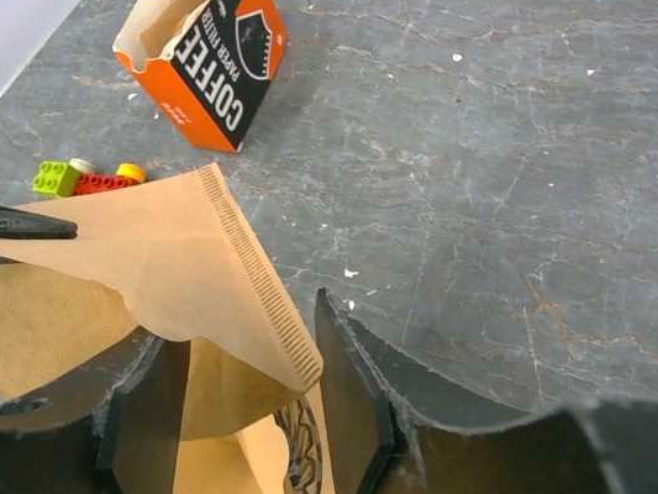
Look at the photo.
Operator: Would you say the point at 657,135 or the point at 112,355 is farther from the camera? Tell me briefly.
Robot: The point at 657,135 sits farther back.
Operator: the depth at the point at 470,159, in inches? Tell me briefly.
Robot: 16.6 inches.
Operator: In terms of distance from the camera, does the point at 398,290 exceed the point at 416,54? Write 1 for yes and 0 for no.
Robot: 0
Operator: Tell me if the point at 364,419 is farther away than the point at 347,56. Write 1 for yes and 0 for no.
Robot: 0
